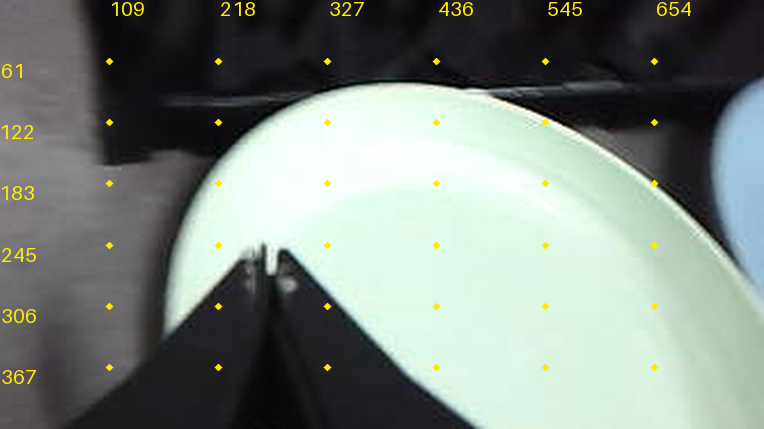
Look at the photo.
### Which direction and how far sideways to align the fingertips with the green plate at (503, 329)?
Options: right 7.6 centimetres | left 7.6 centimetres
right 7.6 centimetres

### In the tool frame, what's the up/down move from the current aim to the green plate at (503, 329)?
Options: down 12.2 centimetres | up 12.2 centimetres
down 12.2 centimetres

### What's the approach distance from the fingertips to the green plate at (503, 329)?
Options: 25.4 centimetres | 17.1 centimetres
17.1 centimetres

